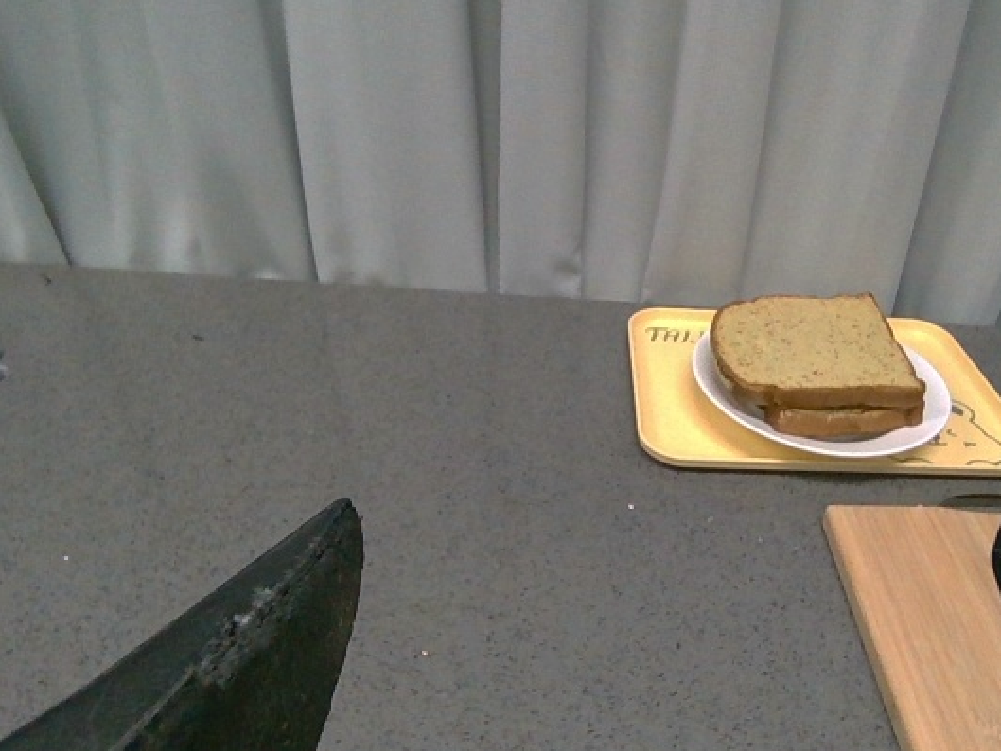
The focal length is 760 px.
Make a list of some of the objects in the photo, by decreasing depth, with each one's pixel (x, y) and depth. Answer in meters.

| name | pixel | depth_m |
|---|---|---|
| bread slice | [782, 350] | 0.562 |
| bread slice | [844, 420] | 0.543 |

